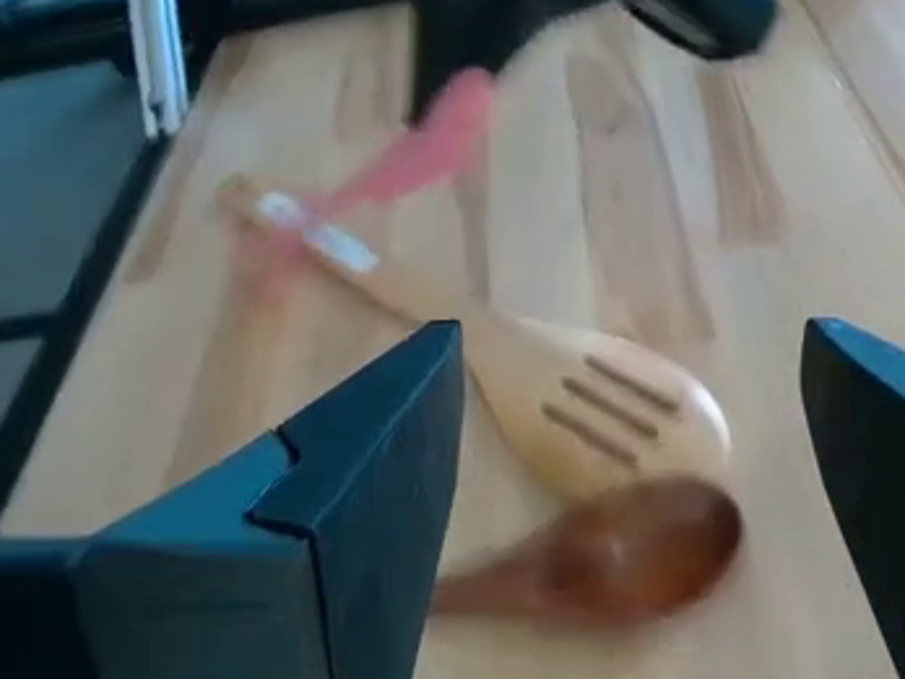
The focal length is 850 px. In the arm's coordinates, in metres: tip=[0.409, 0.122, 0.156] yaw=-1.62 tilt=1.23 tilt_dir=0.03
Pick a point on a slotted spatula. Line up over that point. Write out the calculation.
Slotted spatula: pixel (607, 412)
Where the gripper would land: below the picture
Gap right in the picture ≈ -0.033 m
Gap up in the picture ≈ 0.110 m
Picture right, in the arm's axes = (cos(yaw), sin(yaw)) = (cos(-1.62), sin(-1.62)) = (-0.049, -0.999)
Picture up, in the arm's axes = (-sin(yaw), cos(yaw)) = (0.999, -0.049)
Move = gap right × picture right + gap up × picture up = -0.033 × (-0.049, -0.999) + 0.110 × (0.999, -0.049) = (0.112, 0.028) m
New position = tip + move = (0.409, 0.122) + (0.112, 0.028) = (0.521, 0.150) m
Distance to move = √(0.112² + 0.028²) = 0.115 m
Lined up to begin with (within 0.02 m)? 0.115 ≥ 0.02, so no
